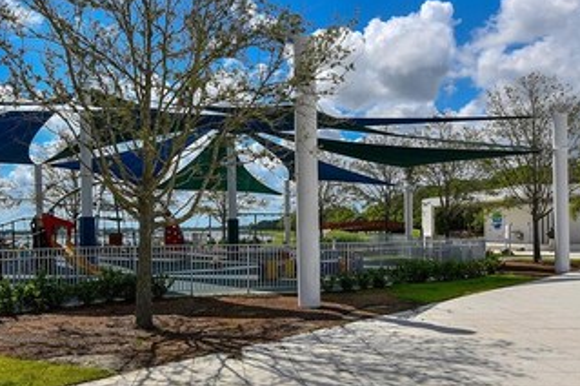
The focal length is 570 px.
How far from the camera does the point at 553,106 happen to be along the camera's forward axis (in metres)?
23.8

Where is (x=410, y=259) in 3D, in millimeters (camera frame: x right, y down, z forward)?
(3389, 1976, 17270)

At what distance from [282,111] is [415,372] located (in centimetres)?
554

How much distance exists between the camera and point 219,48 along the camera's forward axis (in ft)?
29.7

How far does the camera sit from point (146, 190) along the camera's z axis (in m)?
8.74

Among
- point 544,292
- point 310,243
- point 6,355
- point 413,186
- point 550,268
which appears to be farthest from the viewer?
point 413,186

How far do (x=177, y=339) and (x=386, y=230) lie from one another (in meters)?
26.6

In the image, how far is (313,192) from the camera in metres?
11.3

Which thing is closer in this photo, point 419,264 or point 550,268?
point 419,264

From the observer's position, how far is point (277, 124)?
1207 centimetres

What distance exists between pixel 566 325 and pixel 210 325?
5.88 m

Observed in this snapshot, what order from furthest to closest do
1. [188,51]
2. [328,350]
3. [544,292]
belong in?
[544,292] > [188,51] > [328,350]

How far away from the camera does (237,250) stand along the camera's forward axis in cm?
1377

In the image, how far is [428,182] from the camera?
31664 mm

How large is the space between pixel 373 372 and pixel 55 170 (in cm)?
2088

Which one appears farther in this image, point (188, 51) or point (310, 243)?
point (310, 243)

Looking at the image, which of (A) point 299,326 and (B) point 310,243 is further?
(B) point 310,243

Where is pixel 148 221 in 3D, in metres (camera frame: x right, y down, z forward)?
(-2.31, 0.45, 8.91)

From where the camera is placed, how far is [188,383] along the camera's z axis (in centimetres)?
582

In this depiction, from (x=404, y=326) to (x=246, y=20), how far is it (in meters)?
5.67

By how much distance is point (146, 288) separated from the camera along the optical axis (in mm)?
8842

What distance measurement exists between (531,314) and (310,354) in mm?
5799

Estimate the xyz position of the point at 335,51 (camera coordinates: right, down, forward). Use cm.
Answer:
(69, -233, 986)
